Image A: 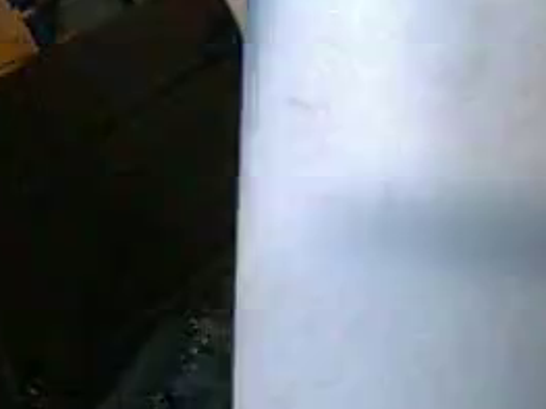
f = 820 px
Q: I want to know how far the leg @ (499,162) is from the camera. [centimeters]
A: 5.9
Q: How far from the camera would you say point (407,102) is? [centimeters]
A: 6.0
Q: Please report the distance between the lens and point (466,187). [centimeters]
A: 5.9
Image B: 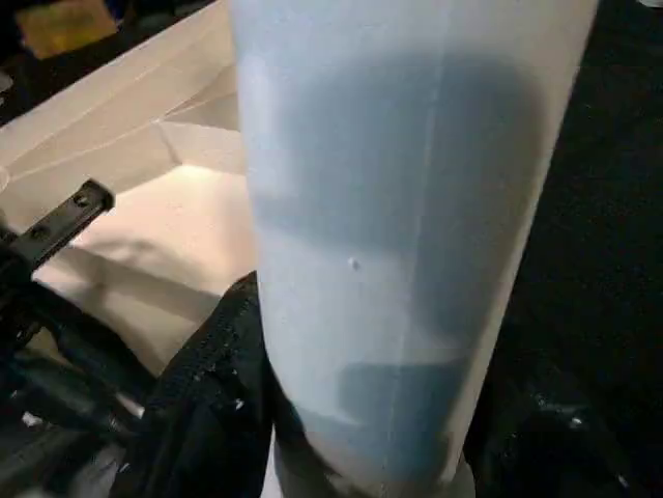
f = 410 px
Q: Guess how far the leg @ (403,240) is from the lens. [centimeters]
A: 5.0
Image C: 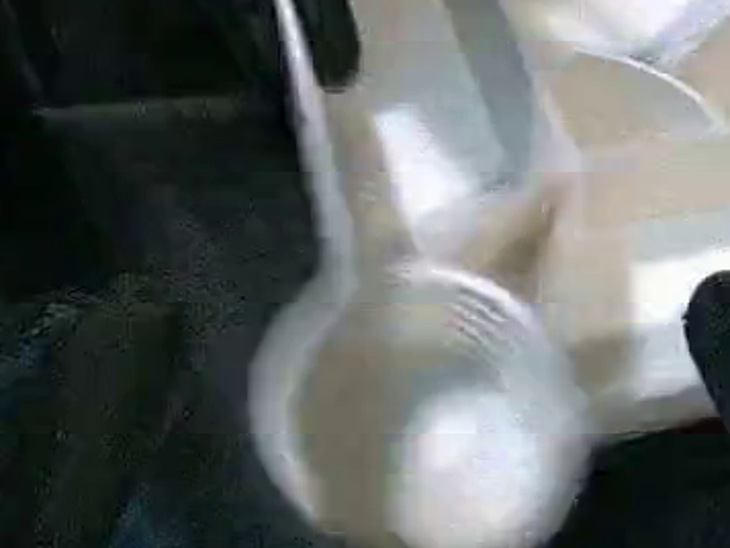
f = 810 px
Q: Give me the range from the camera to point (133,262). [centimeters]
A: 18.4
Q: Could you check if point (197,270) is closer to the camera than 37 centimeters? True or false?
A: true
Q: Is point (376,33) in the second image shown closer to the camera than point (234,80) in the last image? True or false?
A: true
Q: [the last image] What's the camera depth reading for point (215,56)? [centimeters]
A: 21.5
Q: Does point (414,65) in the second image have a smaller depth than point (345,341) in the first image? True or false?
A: true
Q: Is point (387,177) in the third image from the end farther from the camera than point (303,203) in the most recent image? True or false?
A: false
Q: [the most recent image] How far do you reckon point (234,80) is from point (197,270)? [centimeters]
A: 5.8
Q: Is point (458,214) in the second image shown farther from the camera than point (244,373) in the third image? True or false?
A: false
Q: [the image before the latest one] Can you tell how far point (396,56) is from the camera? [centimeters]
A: 4.2
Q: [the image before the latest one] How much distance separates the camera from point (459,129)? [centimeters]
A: 4.4
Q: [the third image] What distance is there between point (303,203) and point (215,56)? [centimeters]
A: 5.3
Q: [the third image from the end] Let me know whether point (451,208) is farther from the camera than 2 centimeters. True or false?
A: true
